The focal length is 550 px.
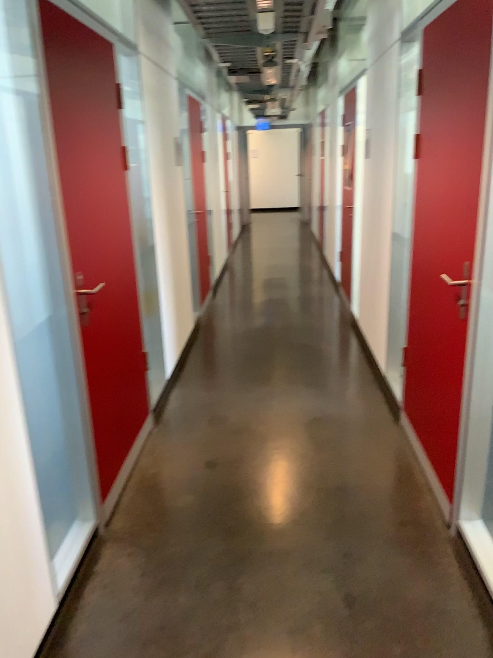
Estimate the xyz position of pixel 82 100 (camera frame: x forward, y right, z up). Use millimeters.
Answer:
(2195, -654, 886)

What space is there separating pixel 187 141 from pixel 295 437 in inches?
110

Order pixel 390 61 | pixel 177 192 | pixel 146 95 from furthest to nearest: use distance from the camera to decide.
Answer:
pixel 177 192, pixel 390 61, pixel 146 95

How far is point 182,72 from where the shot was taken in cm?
439

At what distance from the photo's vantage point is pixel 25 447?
1620 millimetres

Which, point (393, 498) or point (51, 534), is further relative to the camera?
point (393, 498)

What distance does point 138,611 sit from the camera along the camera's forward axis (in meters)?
1.98

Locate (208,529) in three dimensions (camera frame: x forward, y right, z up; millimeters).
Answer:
(2408, -164, -911)

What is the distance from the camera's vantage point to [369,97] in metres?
4.14

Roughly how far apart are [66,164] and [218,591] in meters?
1.70

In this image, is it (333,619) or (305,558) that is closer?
(333,619)

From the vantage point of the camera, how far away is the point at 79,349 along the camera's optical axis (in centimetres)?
215

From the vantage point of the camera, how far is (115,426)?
2600mm

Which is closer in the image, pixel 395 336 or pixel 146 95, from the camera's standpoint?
pixel 146 95

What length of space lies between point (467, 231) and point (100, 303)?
1.57m

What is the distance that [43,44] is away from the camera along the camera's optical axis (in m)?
1.89

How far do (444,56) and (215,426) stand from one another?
7.48 ft

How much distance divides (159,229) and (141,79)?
2.93 feet

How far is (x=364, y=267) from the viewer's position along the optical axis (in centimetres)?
452

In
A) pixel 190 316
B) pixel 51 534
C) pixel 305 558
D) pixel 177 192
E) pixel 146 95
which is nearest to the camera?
pixel 51 534

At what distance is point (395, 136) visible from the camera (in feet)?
11.0

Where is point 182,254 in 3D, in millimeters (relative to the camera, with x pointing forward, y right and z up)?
(4336, -499, 532)

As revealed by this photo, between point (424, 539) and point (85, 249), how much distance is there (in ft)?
6.02
